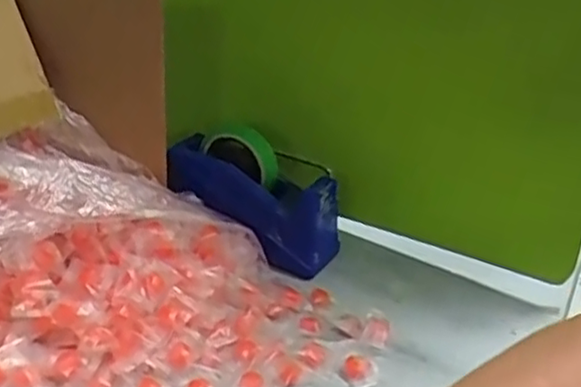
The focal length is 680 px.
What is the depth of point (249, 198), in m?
0.720
